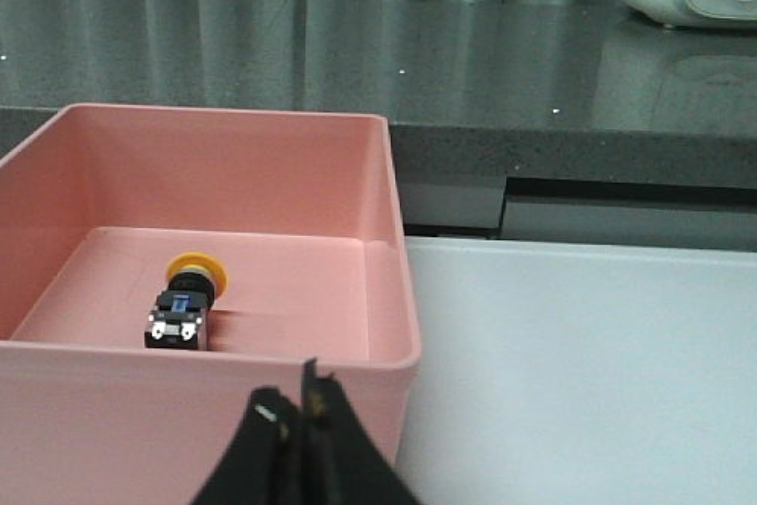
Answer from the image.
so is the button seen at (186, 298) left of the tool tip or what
Yes.
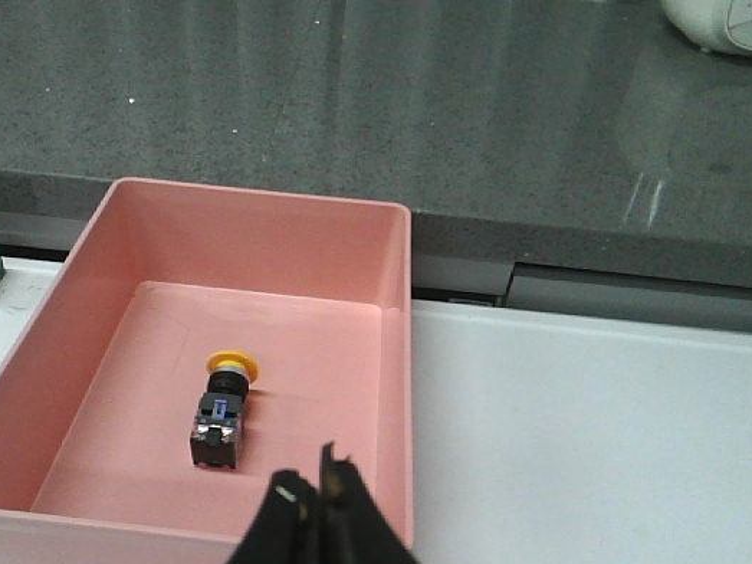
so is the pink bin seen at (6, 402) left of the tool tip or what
Yes.
